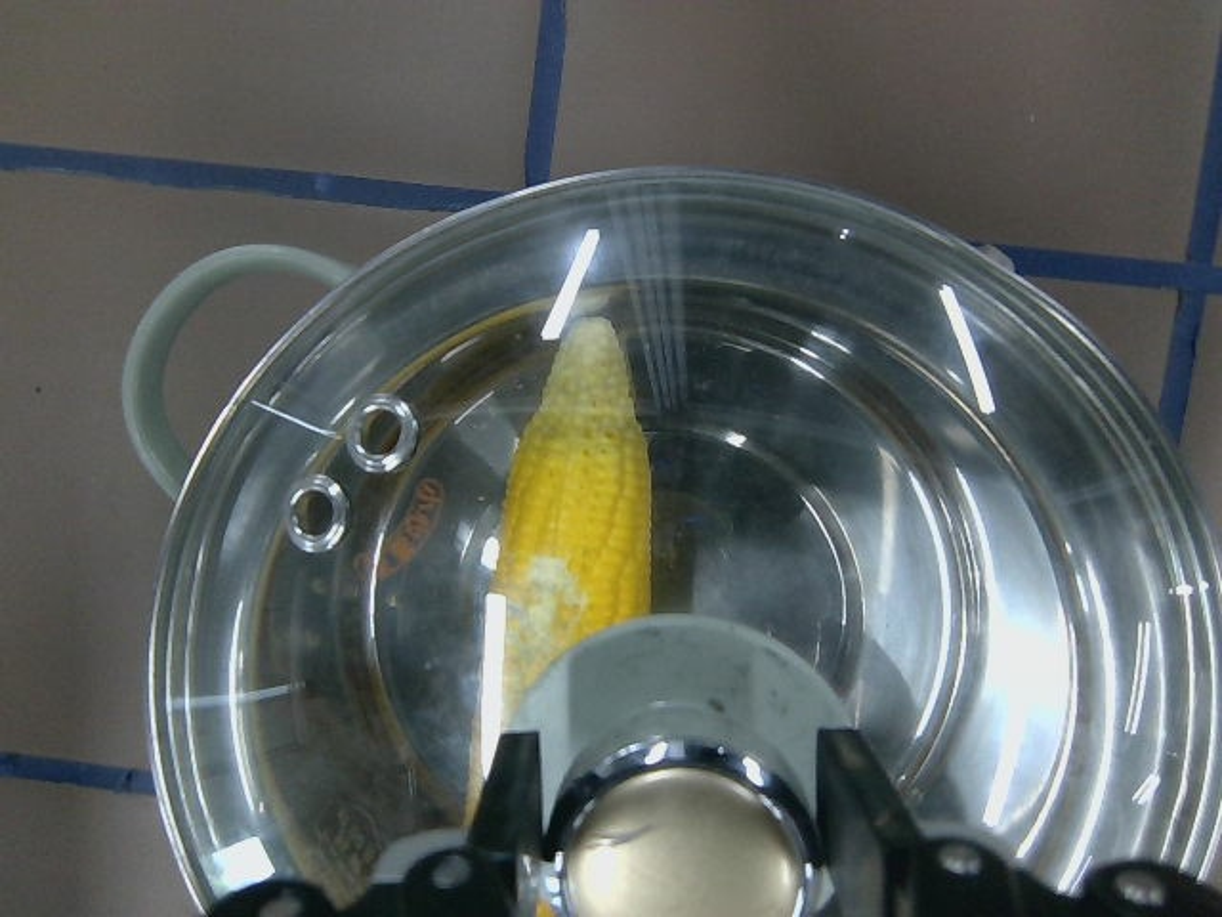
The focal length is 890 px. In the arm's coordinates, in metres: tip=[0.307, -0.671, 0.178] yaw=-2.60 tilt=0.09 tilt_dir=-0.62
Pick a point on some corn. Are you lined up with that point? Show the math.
Corn: at (569, 577)
Where the gripper would land: (680, 778)
Offset right in the picture ≈ -0.026 m
Offset up in the picture ≈ 0.024 m
Picture right, in the arm's axes = (cos(yaw), sin(yaw)) = (cos(-2.60), sin(-2.60)) = (-0.857, -0.516)
Picture up, in the arm's axes = (-sin(yaw), cos(yaw)) = (0.516, -0.857)
Move = offset right × picture right + offset up × picture up = -0.026 × (-0.857, -0.516) + 0.024 × (0.516, -0.857) = (0.035, -0.007) m
New position = tip + move = (0.307, -0.671) + (0.035, -0.007) = (0.342, -0.678) m
Distance to move = √(0.035² + (-0.007)²) = 0.036 m
Lined up (within 0.02 m)? 0.036 ≥ 0.02, so no
